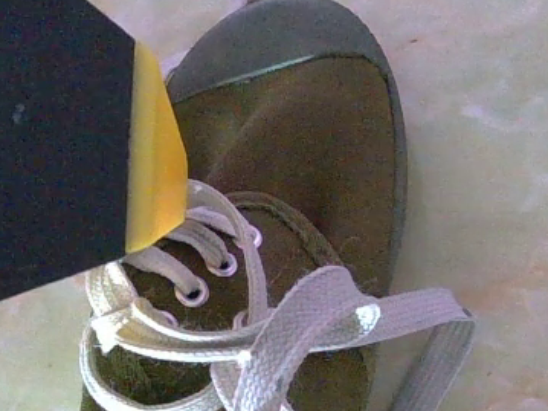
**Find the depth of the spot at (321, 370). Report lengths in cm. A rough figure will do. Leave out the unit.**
14

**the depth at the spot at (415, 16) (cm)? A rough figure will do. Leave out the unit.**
24

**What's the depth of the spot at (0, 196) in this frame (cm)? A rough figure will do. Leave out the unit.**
8

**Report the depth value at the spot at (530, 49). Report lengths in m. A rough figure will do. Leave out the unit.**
0.22

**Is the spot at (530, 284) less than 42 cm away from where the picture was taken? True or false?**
True

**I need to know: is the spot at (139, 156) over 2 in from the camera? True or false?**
True

